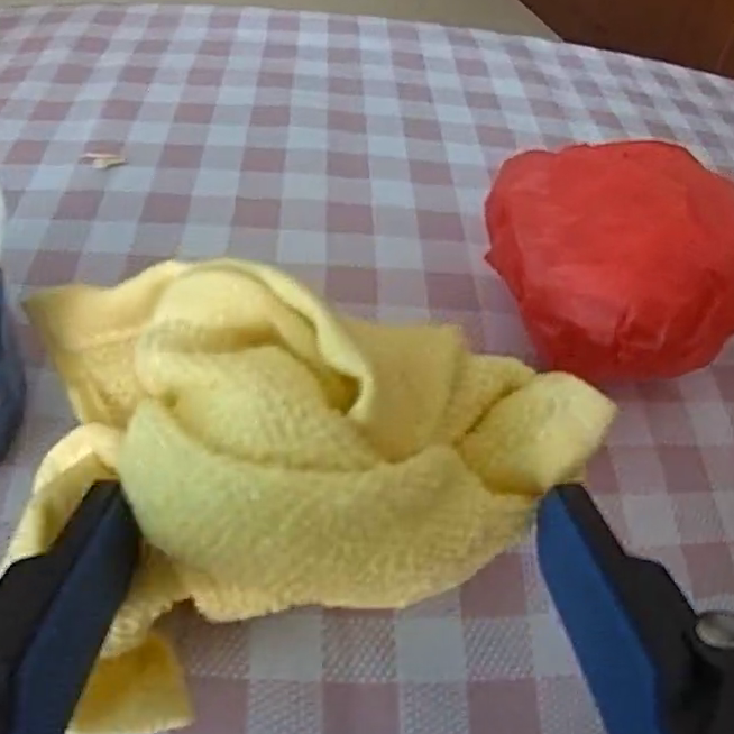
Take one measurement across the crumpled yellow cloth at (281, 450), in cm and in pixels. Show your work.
Actual size ≈ 6.7 cm
Edge pixels: (185, 261), (362, 611)
Size in the image = √((362 − 185)² + (611 − 261)²) = 392 px
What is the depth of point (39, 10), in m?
0.310
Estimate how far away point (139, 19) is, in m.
0.306
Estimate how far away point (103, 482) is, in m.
0.105
